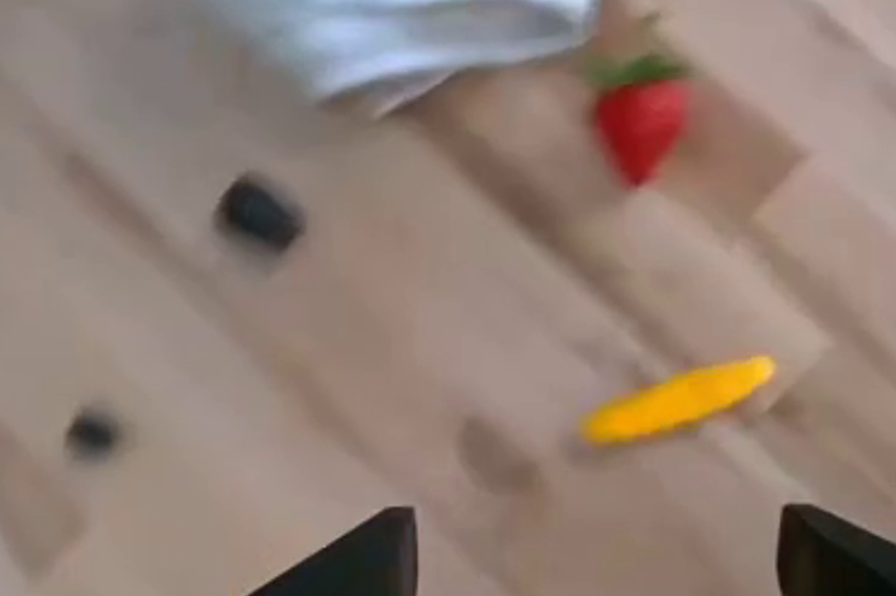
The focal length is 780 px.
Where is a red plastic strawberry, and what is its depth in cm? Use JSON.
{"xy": [646, 100], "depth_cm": 25.0}
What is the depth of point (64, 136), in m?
0.298
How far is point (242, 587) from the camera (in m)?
0.276
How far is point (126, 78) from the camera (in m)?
0.298
